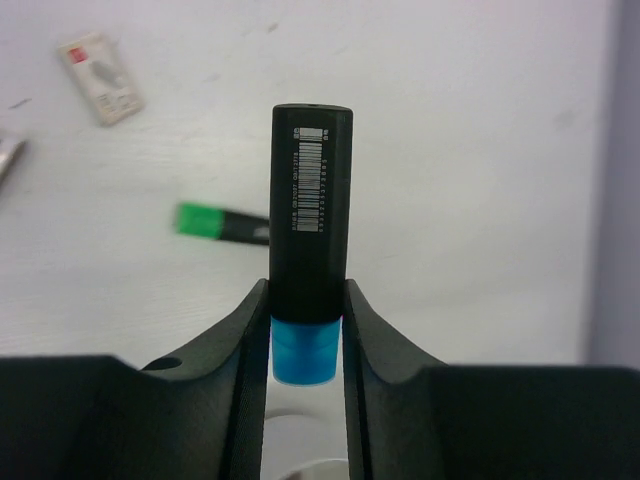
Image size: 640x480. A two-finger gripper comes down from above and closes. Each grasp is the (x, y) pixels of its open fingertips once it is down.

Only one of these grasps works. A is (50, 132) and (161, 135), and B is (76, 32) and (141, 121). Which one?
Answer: B

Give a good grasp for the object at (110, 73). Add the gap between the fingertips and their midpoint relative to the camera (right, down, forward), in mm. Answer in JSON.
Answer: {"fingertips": [[67, 96], [137, 70]], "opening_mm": 53, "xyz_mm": [-164, -118, 285]}

